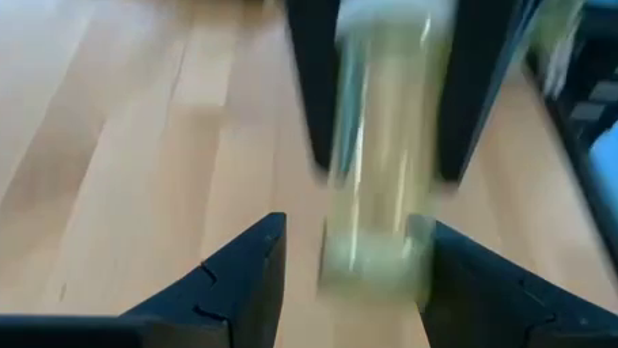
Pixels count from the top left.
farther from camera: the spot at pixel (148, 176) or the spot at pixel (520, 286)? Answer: spot at pixel (148, 176)
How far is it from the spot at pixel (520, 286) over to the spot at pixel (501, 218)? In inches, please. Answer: 13.1
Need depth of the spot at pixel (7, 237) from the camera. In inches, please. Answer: 11.6
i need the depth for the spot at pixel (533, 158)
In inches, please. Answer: 16.8
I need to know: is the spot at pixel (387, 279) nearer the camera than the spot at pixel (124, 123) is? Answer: yes
